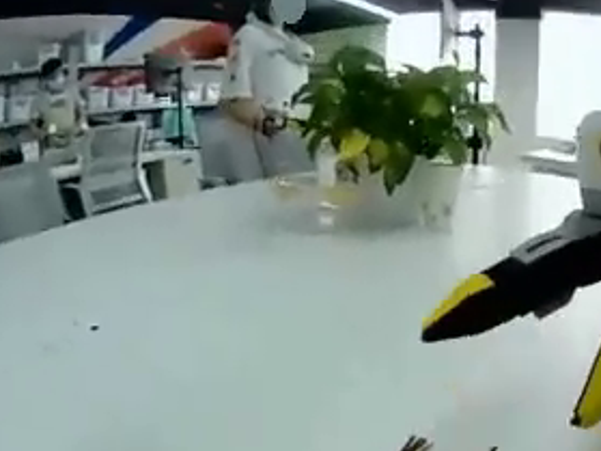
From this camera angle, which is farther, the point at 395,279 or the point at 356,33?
the point at 356,33

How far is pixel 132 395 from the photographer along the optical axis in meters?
0.325

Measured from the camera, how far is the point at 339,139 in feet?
2.532

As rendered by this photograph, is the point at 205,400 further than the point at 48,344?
No

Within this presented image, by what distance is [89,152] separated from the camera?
2.936 metres

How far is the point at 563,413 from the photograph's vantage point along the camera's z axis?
265 millimetres

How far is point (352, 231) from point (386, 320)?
341 mm

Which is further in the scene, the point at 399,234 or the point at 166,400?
the point at 399,234

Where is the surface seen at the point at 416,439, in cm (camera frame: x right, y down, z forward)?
(7.1, 13.6, 26.1)

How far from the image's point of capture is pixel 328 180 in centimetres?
82.8

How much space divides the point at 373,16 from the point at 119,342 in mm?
6130

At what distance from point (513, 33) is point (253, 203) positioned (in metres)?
5.167

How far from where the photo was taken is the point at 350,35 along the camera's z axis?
6.033 m

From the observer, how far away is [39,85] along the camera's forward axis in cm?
471.0

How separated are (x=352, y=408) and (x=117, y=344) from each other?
0.245 m

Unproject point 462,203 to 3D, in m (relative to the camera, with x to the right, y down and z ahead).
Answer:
(0.368, -0.055, 1.004)

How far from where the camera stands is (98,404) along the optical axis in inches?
12.30

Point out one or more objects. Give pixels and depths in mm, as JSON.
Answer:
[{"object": "potted plant", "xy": [397, 124], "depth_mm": 732}, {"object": "white table", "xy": [35, 404], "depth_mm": 310}]
